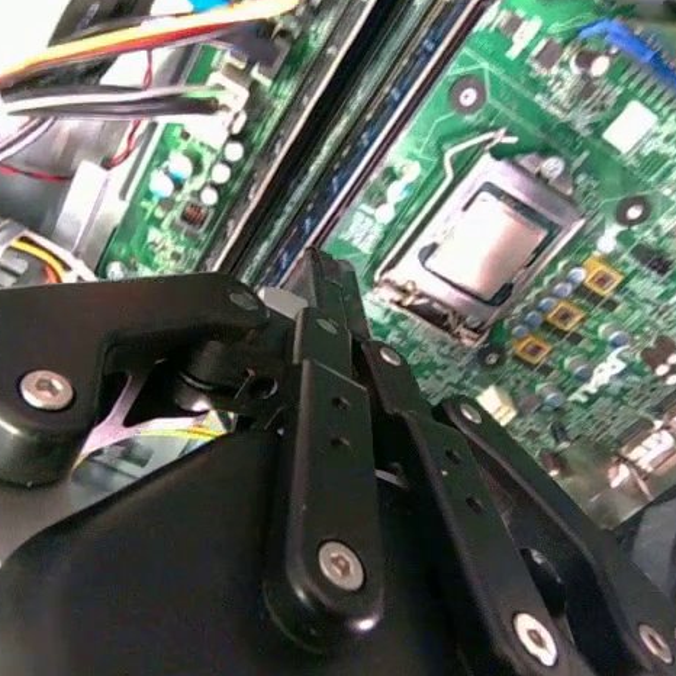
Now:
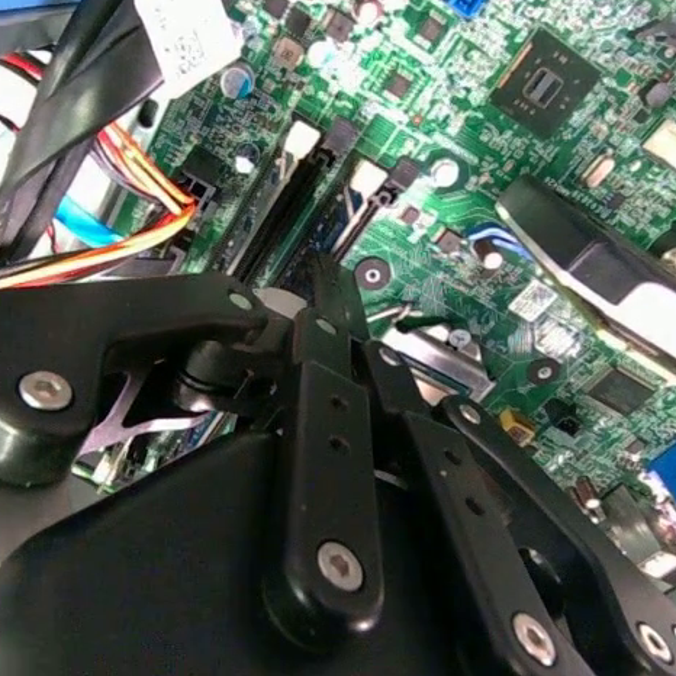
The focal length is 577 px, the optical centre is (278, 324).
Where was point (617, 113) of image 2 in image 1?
out of view
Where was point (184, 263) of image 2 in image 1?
[279, 82]
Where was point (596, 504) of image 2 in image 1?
out of view
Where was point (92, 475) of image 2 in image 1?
hidden
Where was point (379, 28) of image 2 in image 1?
out of view
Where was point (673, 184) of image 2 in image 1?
out of view
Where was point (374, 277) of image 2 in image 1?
[471, 99]
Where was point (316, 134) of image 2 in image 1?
out of view
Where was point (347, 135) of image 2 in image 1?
out of view
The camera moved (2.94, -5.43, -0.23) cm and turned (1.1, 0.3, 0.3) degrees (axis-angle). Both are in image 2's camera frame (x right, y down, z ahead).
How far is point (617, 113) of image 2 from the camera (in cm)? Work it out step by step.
Same point in image 1: out of view, so can't triangulate
Depth ~ 15.9 cm
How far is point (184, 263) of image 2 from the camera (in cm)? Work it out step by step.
Same point in image 1: (279, 82)
Lens distortion: small
Corrected for the turn = (279, 82) rotated by (-1.1, -0.3, -0.3) degrees = (275, 95)
Shift in y = 95 - 263 = -168 px
Pixels from centre = 95 - 324 = -229 px
Depth = (focal length * move down - pixels from centre * move ahead) / shift = (577 * (-5.43) - (-229) * (-0.23)) / (-168) = (-3133.11 - 52.67) / (-168) = -3185.78 / (-168) = 19.0 cm
